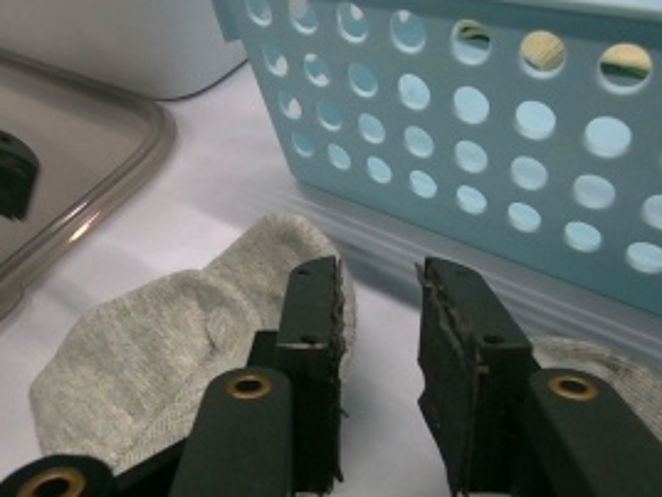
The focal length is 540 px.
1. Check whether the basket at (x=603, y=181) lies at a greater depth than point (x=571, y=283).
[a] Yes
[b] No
b
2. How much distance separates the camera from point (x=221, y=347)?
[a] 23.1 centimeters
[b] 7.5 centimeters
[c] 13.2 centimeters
c
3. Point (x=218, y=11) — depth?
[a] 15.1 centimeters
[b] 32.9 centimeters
a
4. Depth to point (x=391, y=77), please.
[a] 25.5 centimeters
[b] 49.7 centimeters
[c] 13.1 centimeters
c
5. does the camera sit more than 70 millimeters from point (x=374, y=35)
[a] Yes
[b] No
a
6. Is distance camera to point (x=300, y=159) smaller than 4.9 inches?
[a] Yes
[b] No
b
